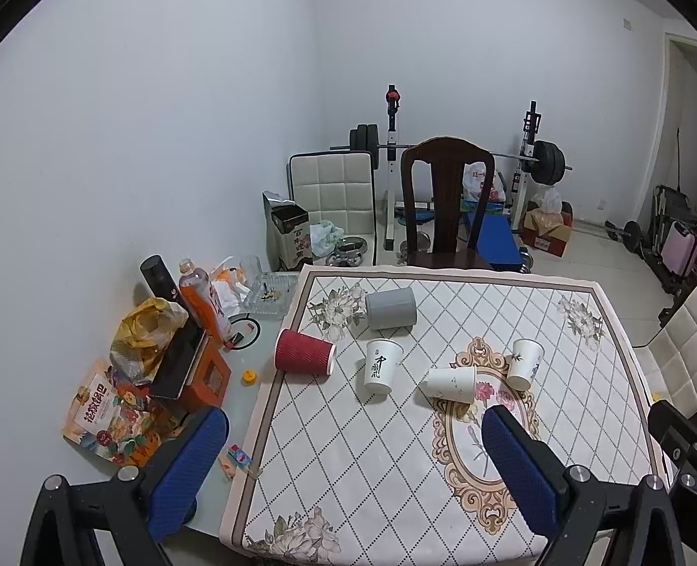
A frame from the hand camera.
What is the true 3D distance from the surface at (x=382, y=467) to the surface at (x=404, y=501) in inches? Digits only.
2.9
How far does the white paper cup at (x=451, y=384) lie from the point of view of this shot in inches? Digits only.
20.2
